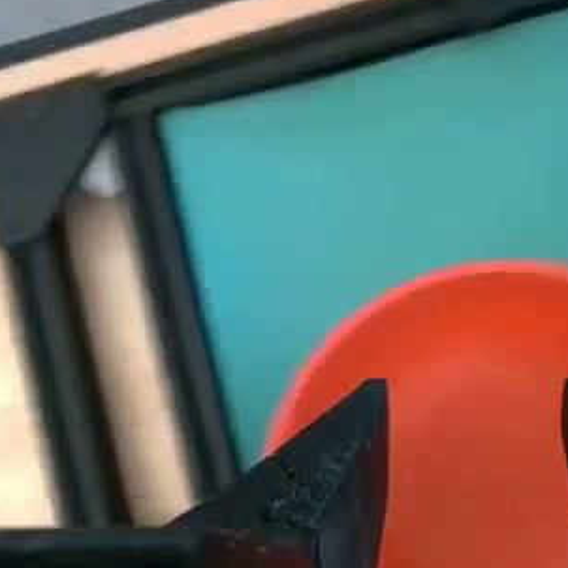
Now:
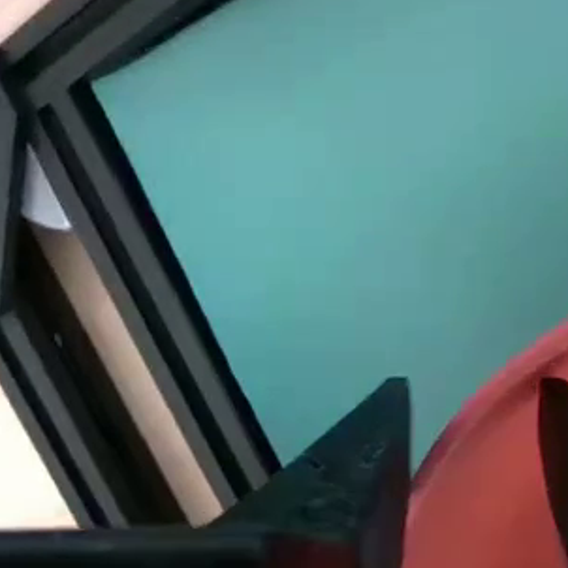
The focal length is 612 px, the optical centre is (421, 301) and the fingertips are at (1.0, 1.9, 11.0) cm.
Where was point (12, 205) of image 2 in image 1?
[74, 173]
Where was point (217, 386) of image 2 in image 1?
[200, 346]
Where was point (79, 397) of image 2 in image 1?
[70, 322]
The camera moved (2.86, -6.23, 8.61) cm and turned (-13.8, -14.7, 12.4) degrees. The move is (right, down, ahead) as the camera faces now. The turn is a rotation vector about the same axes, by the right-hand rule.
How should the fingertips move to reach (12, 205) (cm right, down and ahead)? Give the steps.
In image 1: (74, 173)
Lens distortion: small
Corrected for the turn = (74, 173) rotated by (13.8, 14.7, -12.4) degrees = (210, 93)
Shift in x = 210 - 12 = 198 px
Pixels from centre = 210 - 421 = -211 px
Depth = (focal length * move right - pixels from centre * move ahead) / shift = (612 * 2.86 - (-211) * 8.61) / 198 = (1750.32 - (-1816.71)) / 198 = 3567.03 / 198 = 18.0 cm
Right of the camera ~ -12.2 cm
Down from the camera ~ -2.9 cm
From the fingertips = (right, down, depth) - fingertips = (-12.2, -2.9, 18.0) - (1.0, 1.9, 11.0) = (-13.2, -4.8, 7.0) cm
Would closing now pinch that exact spot? no
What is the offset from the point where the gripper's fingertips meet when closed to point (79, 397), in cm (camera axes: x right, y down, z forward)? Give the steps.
In image 1: (70, 322)
Lens distortion: small
Corrected for the turn = (70, 322) rotated by (13.8, 14.7, -12.4) degrees = (249, 231)
Shift in x = 249 - 79 = 170 px
Pixels from centre = 249 - 421 = -172 px
Depth = (focal length * move right - pixels from centre * move ahead) / shift = (612 * 2.86 - (-172) * 8.61) / 170 = (1750.32 - (-1480.92)) / 170 = 3231.24 / 170 = 19.0 cm
Right of the camera = (x - centre x) * depth / focal length = (79 - 421) * 19.0 / 612 = -10.6 cm
Down from the camera = (y - centre y) * depth / focal length = (397 - 301) * 19.0 / 612 = 3.0 cm
From the fingertips = (right, down, depth) - fingertips = (-10.6, 3.0, 19.0) - (1.0, 1.9, 11.0) = (-11.6, 1.1, 8.0) cm
Would closing now pinch that exact spot? no
